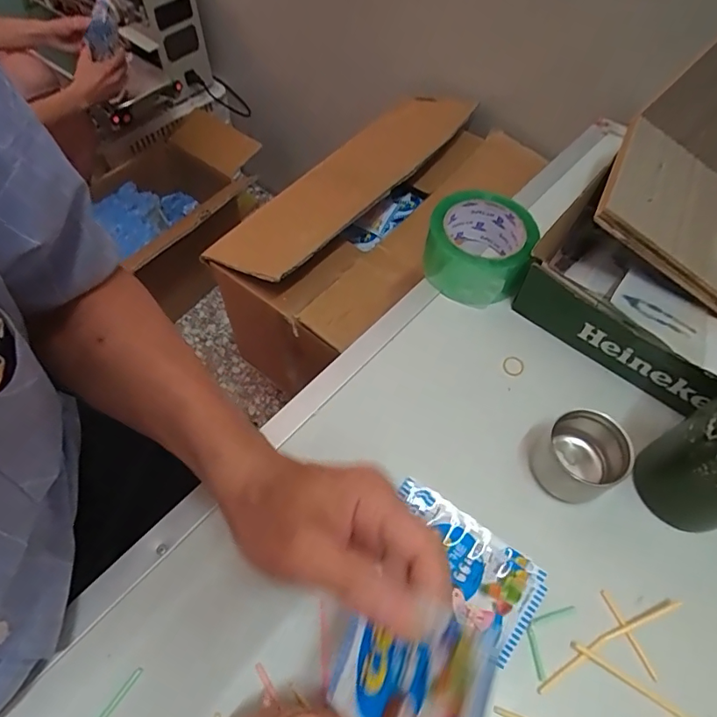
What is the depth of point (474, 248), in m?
0.457
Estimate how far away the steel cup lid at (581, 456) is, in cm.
38.3
